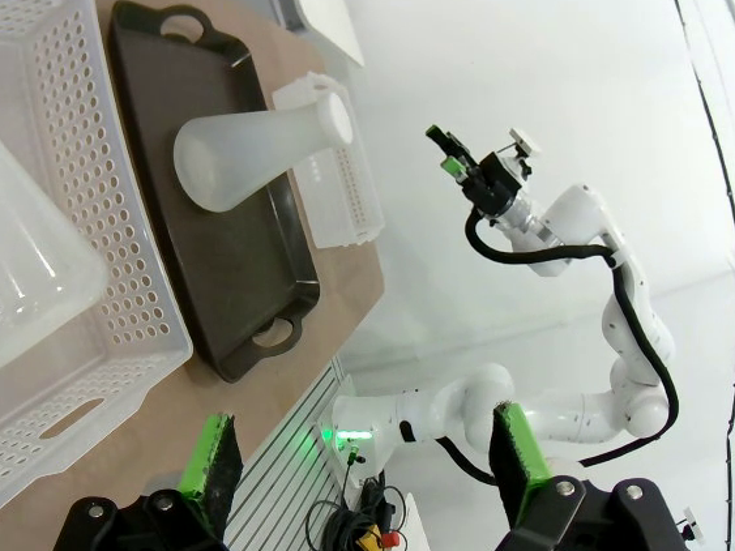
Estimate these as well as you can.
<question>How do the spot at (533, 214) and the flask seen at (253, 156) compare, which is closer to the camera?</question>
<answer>flask seen at (253, 156)</answer>
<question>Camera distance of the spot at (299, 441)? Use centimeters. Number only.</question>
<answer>89</answer>
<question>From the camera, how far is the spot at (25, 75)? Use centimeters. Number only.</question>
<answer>27</answer>
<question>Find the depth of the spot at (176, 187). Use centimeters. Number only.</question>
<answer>44</answer>
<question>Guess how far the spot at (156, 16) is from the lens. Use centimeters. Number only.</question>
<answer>41</answer>
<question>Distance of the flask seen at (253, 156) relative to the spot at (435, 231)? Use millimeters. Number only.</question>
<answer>1371</answer>
